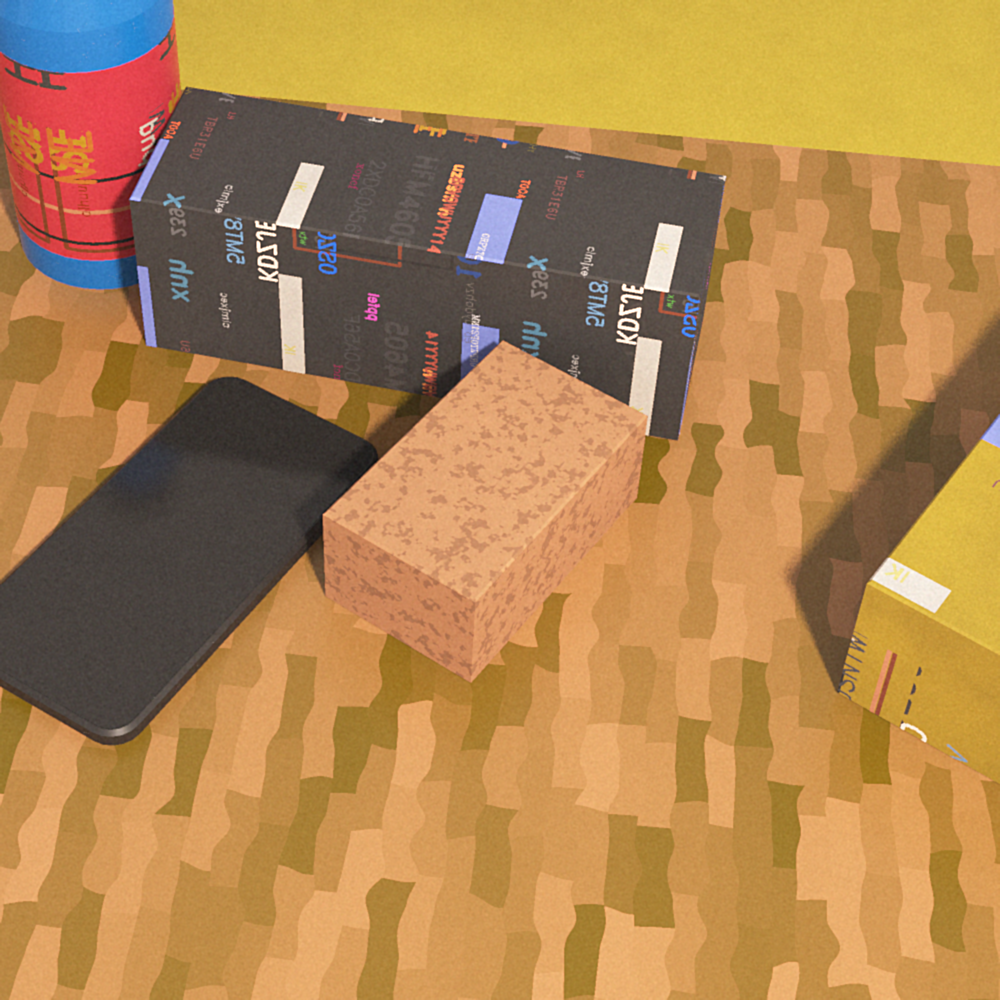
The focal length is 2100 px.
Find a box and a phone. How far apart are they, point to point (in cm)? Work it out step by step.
Box: at (483, 508), depth ~ 68.8 cm
Phone: at (171, 557), depth ~ 71.5 cm
Gap in the image plane ~ 10.8 cm
Depth gap = 71.5 - 68.8 = 2.7 cm
Straight-line distance = sqrt(gap in the image plane**2 + depth gap**2) = sqrt(10.8**2 + 2.7**2) = 11.1 cm
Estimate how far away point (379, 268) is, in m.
0.738
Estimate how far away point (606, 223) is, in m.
0.739
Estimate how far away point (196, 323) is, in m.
0.778
